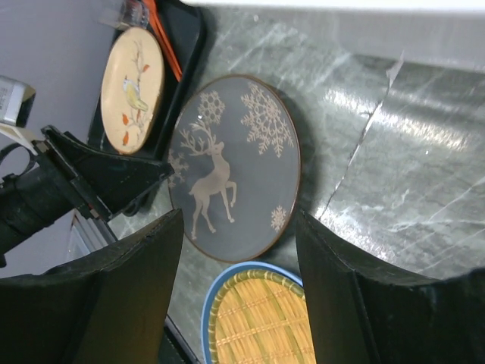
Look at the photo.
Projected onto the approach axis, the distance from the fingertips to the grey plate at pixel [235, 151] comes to seven inches.
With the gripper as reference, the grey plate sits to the left.
